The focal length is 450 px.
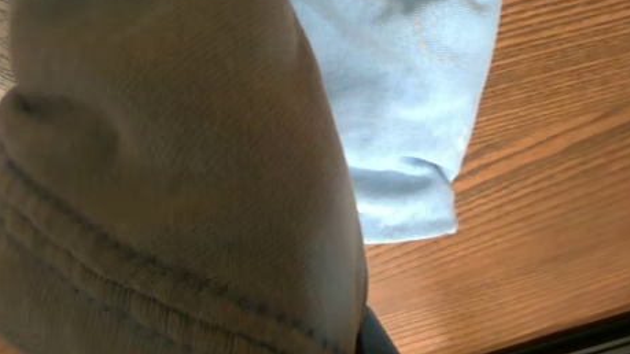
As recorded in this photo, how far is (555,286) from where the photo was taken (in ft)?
1.060

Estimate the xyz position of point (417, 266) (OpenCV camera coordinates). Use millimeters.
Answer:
(67, 59, 291)

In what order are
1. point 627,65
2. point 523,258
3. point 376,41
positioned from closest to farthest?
point 376,41, point 627,65, point 523,258

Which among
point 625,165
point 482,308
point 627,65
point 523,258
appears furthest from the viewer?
point 482,308

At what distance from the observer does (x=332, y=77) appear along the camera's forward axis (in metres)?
0.188

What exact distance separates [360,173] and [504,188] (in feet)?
0.345

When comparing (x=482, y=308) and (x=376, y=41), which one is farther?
(x=482, y=308)

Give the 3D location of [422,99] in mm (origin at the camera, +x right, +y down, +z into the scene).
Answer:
(48, -35, 197)

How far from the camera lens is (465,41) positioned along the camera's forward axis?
7.40 inches

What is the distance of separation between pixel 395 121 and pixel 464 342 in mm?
229

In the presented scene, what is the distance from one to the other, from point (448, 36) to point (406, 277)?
0.551 ft

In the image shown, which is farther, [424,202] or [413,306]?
[413,306]

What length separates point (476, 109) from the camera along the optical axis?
0.211 metres

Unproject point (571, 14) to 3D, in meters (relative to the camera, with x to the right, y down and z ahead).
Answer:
(0.123, -0.078, 0.206)

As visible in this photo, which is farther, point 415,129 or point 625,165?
point 625,165

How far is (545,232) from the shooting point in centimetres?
28.9

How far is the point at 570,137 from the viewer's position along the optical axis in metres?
0.248

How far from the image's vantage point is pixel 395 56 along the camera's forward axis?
7.36 inches

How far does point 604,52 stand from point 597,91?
0.86 inches

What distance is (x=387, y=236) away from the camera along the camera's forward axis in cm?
23.3

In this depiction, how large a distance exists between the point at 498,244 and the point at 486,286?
39 mm

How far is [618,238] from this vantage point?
0.303 metres

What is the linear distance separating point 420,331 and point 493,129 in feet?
0.555
